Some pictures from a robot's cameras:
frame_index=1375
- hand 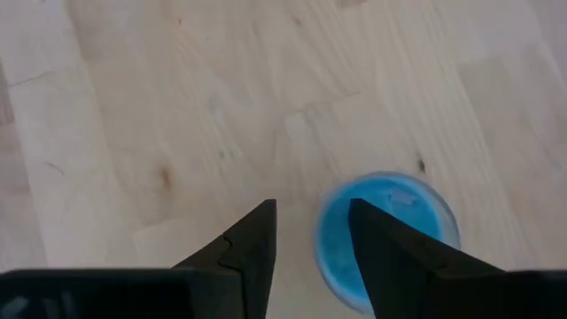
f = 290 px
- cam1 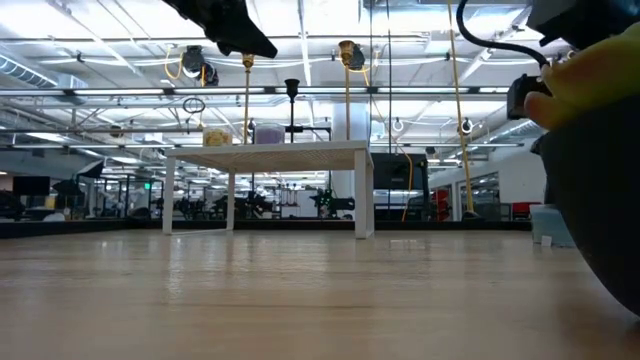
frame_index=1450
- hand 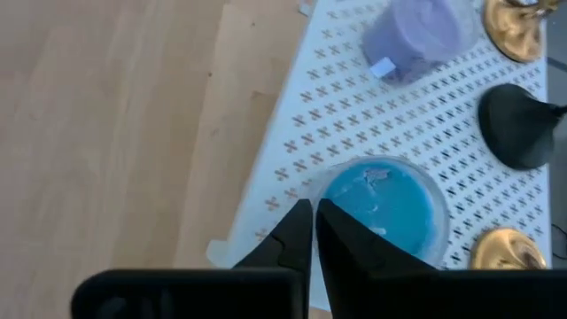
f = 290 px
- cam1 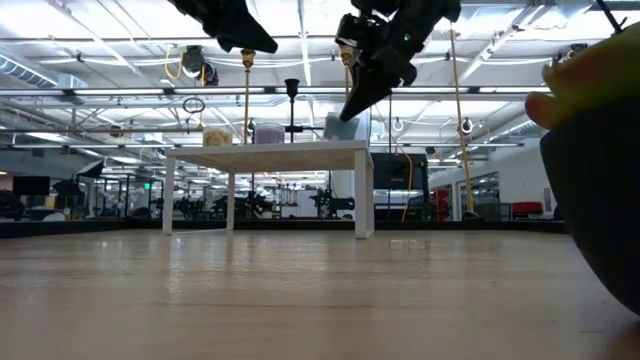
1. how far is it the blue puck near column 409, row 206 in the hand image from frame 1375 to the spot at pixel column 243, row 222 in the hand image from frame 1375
7.5 cm
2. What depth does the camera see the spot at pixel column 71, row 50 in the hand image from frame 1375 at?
16.1 cm
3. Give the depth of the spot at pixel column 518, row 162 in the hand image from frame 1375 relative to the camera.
13.7 cm
